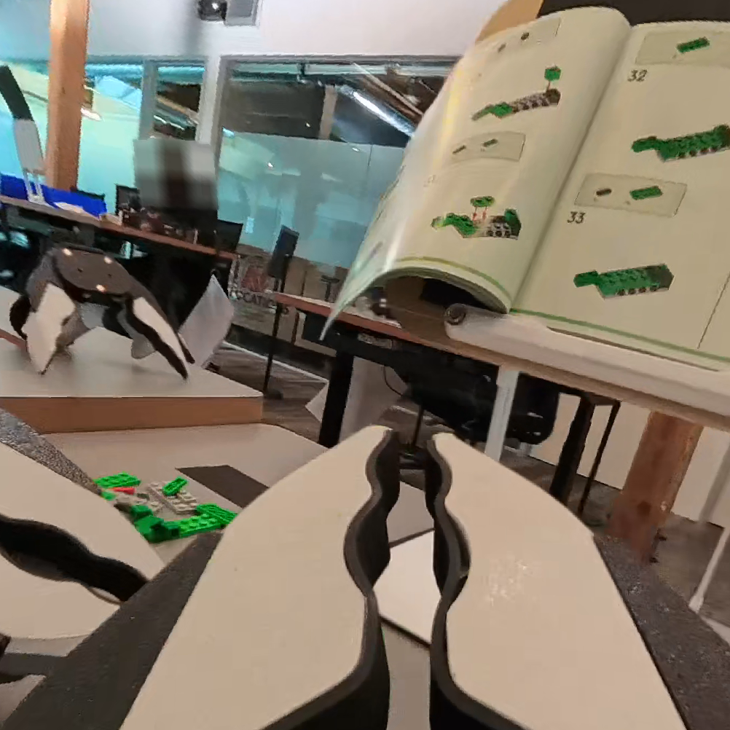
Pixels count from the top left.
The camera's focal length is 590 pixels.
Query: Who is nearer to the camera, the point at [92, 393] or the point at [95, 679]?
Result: the point at [95, 679]
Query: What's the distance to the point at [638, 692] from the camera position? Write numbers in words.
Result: sixty-one millimetres
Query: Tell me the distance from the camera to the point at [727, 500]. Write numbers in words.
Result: three thousand one hundred seventy millimetres
